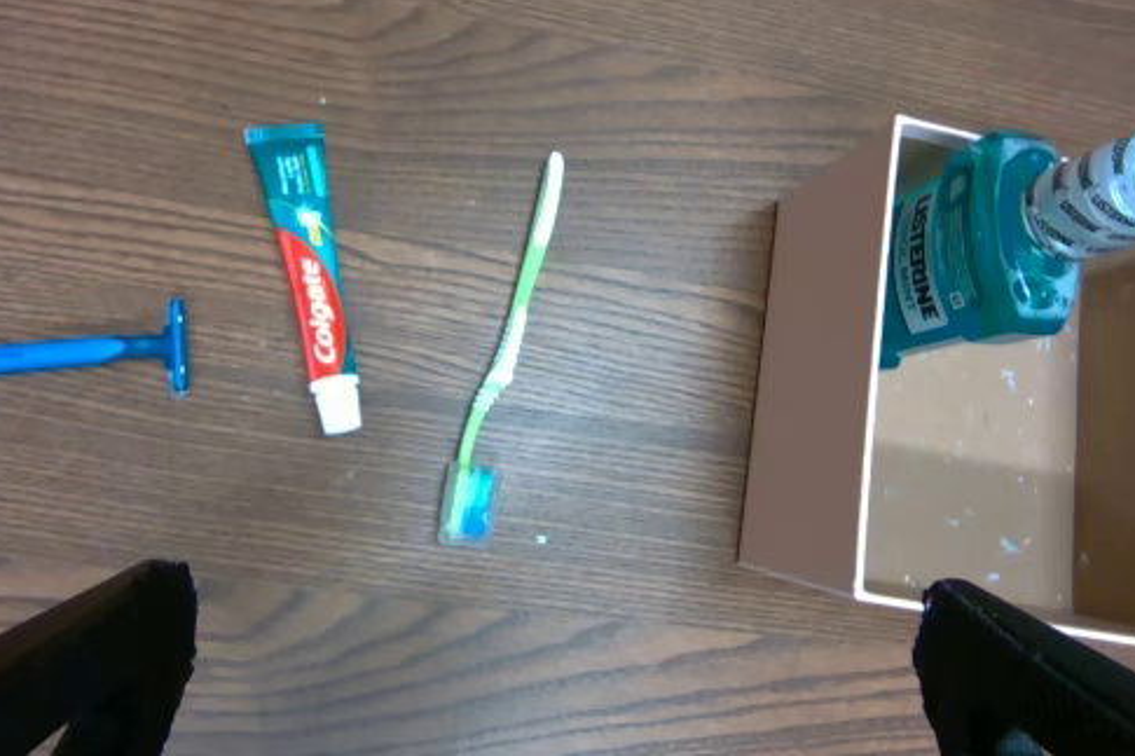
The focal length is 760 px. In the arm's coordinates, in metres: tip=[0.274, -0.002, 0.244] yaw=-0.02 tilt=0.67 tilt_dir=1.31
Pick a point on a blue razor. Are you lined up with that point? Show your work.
Blue razor: at (69, 354)
Going straight down, the gripper lands at: (447, 517)
Gap right in the picture ~ -0.157 m
Gap up in the picture ~ 0.065 m
Picture right, in the arm's axes = (cos(yaw), sin(yaw)) = (cos(-0.02), sin(-0.02)) = (1.000, -0.020)
Picture up, in the arm's axes = (-sin(yaw), cos(yaw)) = (0.020, 1.000)
Move = gap right * picture right + gap up * picture up = -0.157 * (1.000, -0.020) + 0.065 * (0.020, 1.000) = (-0.156, 0.068) m
Target = tip + move = (0.274, -0.002) + (-0.156, 0.068) = (0.118, 0.066) m
Distance to move = sqrt((-0.156)**2 + 0.068**2) = 0.170 m
Lined up (within 0.02 m)? 0.170 >= 0.02, so no
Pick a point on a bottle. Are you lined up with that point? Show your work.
Bottle: at (1021, 214)
Going straight down, the gripper lands at: (447, 517)
Gap right in the picture ~ 0.183 m
Gap up in the picture ~ 0.107 m
Picture right, in the arm's axes = (cos(yaw), sin(yaw)) = (cos(-0.02), sin(-0.02)) = (1.000, -0.020)
Picture up, in the arm's axes = (-sin(yaw), cos(yaw)) = (0.020, 1.000)
Move = gap right * picture right + gap up * picture up = 0.183 * (1.000, -0.020) + 0.107 * (0.020, 1.000) = (0.185, 0.103) m
Target = tip + move = (0.274, -0.002) + (0.185, 0.103) = (0.459, 0.101) m
Distance to move = sqrt(0.185**2 + 0.103**2) = 0.212 m
Lined up (within 0.02 m)? 0.212 >= 0.02, so no
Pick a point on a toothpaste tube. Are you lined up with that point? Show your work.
Toothpaste tube: at (286, 146)
Going straight down, the gripper lands at: (447, 517)
Gap right in the picture ~ -0.079 m
Gap up in the picture ~ 0.164 m
Picture right, in the arm's axes = (cos(yaw), sin(yaw)) = (cos(-0.02), sin(-0.02)) = (1.000, -0.020)
Picture up, in the arm's axes = (-sin(yaw), cos(yaw)) = (0.020, 1.000)
Move = gap right * picture right + gap up * picture up = -0.079 * (1.000, -0.020) + 0.164 * (0.020, 1.000) = (-0.076, 0.166) m
Target = tip + move = (0.274, -0.002) + (-0.076, 0.166) = (0.198, 0.164) m
Distance to move = sqrt((-0.076)**2 + 0.166**2) = 0.183 m
Lined up (within 0.02 m)? 0.183 >= 0.02, so no
